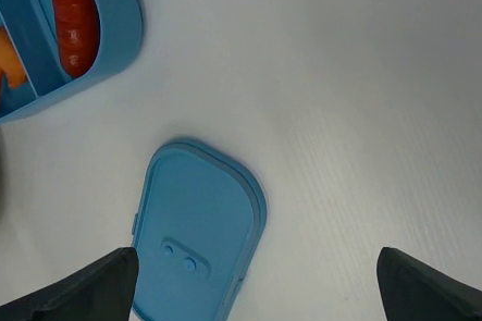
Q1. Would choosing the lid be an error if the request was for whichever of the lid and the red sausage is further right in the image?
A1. no

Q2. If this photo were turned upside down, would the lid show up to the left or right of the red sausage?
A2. left

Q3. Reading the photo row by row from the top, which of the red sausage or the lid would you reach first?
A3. the red sausage

